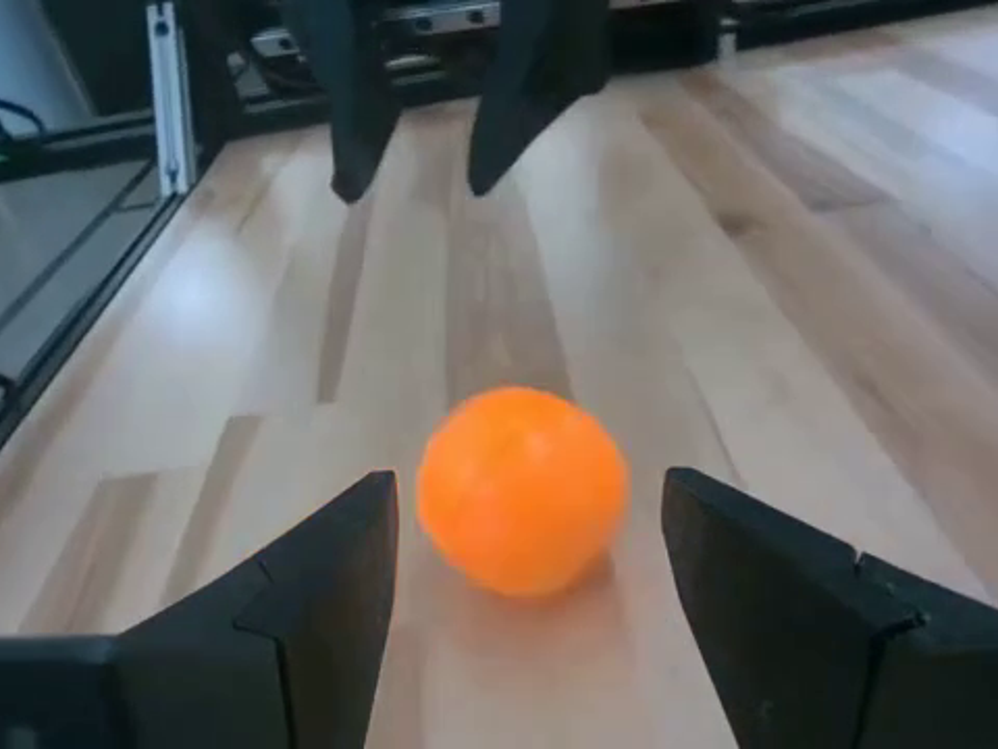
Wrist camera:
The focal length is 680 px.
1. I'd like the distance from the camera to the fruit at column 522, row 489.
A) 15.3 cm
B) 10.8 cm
A
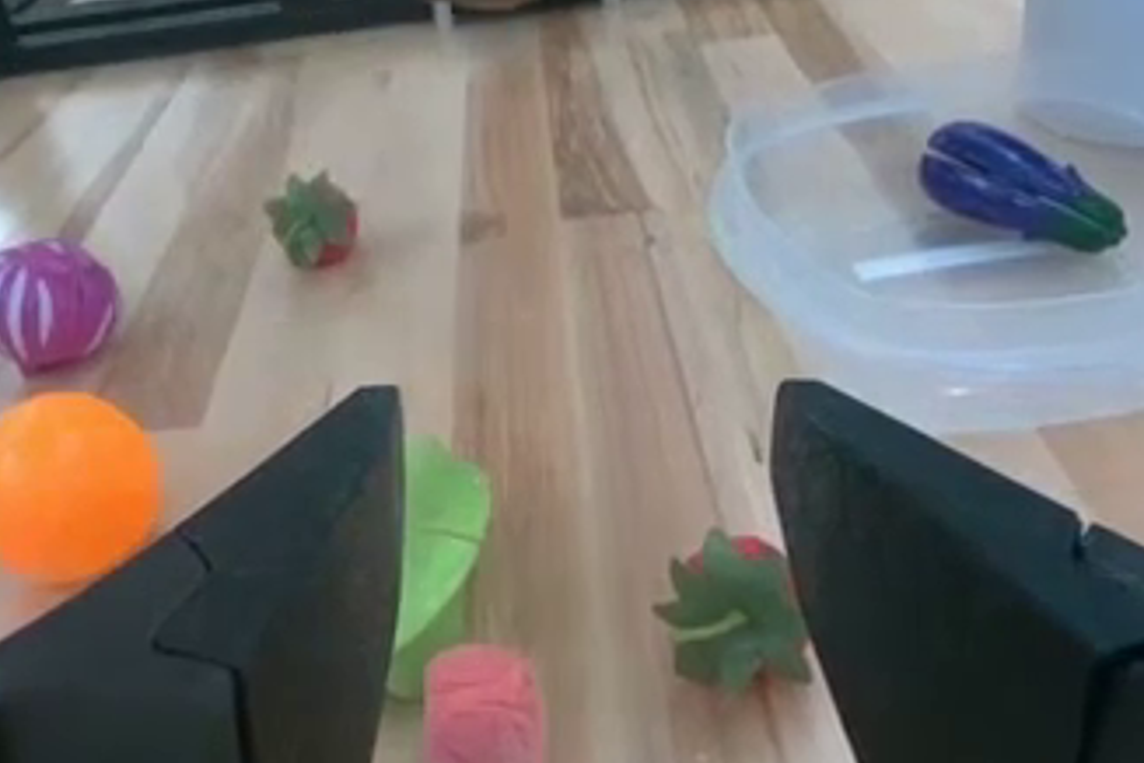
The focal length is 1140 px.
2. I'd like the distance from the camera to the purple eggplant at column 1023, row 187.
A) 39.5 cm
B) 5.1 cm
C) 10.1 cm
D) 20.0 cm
A
